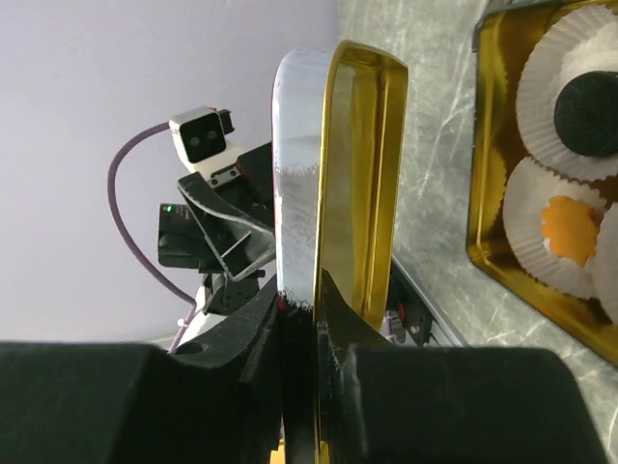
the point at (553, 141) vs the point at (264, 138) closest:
point at (553, 141)
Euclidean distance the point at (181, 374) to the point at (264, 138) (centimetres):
69.4
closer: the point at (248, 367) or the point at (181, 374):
point at (181, 374)
